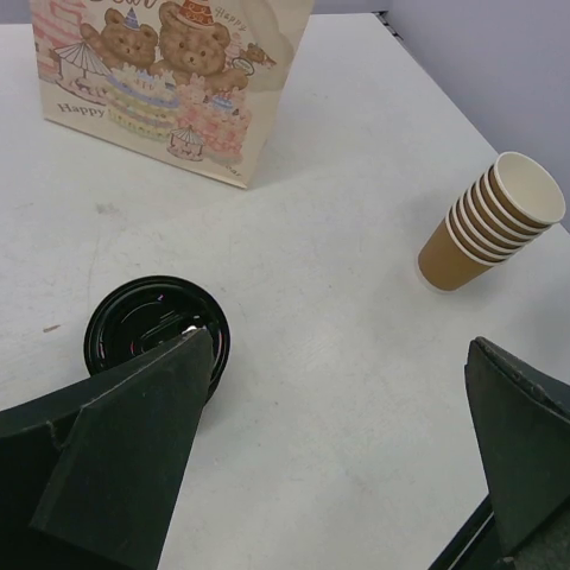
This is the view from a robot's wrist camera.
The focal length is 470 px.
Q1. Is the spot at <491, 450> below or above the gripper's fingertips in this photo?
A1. below

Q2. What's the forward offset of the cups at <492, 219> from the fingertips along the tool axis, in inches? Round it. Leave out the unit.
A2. 10

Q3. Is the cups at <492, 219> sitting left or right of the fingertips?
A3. right

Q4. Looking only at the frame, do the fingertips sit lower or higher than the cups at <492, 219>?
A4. lower

